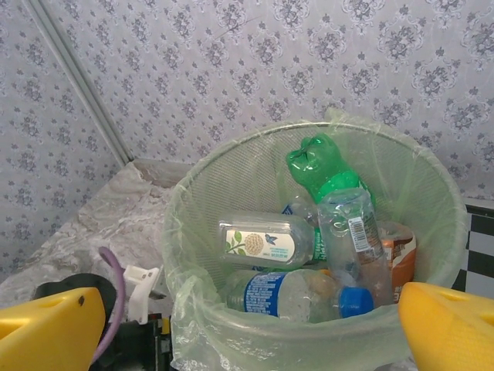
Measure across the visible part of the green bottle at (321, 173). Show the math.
Real size ≈ 5.3 cm
Opposite edges: (304, 187), (342, 159)
Size in the image = √((342 − 304)² + (187 − 159)²) = 47 px
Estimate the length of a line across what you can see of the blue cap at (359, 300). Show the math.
Real size ≈ 2.8 cm
Opposite edges: (338, 303), (372, 299)
Size in the image = √((372 − 338)² + (303 − 299)²) = 34 px
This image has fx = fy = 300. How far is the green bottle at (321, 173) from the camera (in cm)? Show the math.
Depth = focal length × real size / size in the image = 300 × 5.3 / 47 = 33.8 cm
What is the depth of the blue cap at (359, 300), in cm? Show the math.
Depth = focal length × real size / size in the image = 300 × 2.8 / 34 = 24.7 cm
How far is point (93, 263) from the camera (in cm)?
65.5
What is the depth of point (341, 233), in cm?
26.1
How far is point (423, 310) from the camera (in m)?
0.082
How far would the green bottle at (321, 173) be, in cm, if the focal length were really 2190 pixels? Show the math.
Depth = focal length × real size / size in the image = 2190 × 5.3 / 47 = 247.0 cm
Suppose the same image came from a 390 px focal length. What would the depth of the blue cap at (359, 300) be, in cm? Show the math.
Depth = focal length × real size / size in the image = 390 × 2.8 / 34 = 32.1 cm
